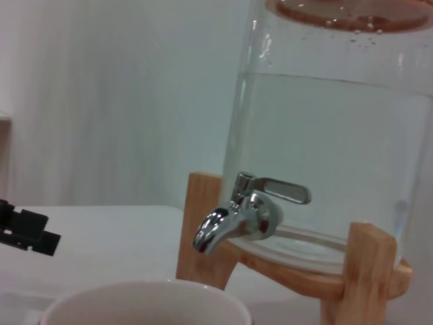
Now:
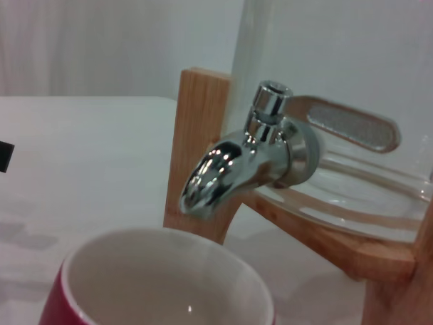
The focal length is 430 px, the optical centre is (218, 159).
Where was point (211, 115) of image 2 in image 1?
[209, 201]
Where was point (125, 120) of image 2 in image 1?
[134, 224]
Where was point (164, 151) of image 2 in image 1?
[168, 247]
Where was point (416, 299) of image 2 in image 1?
[345, 308]
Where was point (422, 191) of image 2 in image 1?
[344, 238]
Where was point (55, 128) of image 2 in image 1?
[77, 230]
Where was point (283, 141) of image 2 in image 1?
[255, 209]
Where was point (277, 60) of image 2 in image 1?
[249, 160]
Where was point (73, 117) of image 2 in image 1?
[91, 221]
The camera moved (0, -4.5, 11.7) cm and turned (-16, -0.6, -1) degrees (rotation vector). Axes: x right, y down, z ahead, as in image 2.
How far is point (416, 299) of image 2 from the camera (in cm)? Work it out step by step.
Match in image 1: (345, 308)
Lens distortion: small
Without the rotation = (345, 308) rotated by (16, 0.6, 1) degrees = (341, 185)
Disparity in y = 185 − 299 = -114 px
Pixels from centre = 185 − 159 = 26 px
Depth = (focal length × move down − pixels from centre × move ahead) ÷ disparity = (430 × (-4.5) − 26 × 11.7) ÷ (-114) = (-1935 − 304.2) ÷ (-114) = -2239.2 ÷ (-114) = 19.6 cm
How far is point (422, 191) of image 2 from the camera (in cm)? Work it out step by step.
Match in image 1: (344, 238)
Lens distortion: small
Without the rotation = (344, 238) rotated by (16, 0.6, 1) degrees = (347, 119)
Disparity in x = 347 − 422 = -75 px
Pixels from centre = 347 − 218 = 129 px
Depth = (focal length × move right − pixels from centre × move ahead) ÷ disparity = (430 × 0 − 129 × 11.7) ÷ (-75) = (0 − 1509.3) ÷ (-75) = -1509.3 ÷ (-75) = 20.1 cm
